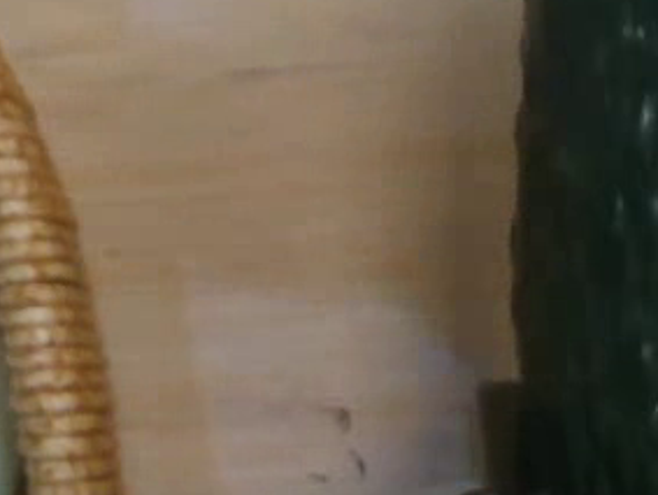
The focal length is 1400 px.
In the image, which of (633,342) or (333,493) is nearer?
(633,342)

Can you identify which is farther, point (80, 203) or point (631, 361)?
point (80, 203)

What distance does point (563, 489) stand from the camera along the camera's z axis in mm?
160

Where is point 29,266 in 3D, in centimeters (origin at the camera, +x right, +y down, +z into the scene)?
(-4.0, 0.2, 18.8)

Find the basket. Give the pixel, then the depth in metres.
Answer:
(36, 273), 0.188 metres

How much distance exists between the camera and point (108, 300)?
0.25m

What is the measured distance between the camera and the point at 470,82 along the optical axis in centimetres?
24.0

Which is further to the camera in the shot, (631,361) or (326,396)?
(326,396)

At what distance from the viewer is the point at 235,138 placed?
0.25 metres

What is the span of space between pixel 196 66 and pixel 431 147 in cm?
4.4

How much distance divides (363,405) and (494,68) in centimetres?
6.2

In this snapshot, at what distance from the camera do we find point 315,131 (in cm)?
24.4

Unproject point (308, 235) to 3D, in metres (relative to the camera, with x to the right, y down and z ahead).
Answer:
(-0.004, -0.002, 0.243)

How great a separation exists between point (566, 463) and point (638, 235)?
2.8cm

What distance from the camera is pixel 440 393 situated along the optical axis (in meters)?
0.24

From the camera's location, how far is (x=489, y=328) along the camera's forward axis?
237mm

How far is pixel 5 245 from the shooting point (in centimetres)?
18.8

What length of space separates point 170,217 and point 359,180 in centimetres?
3.4
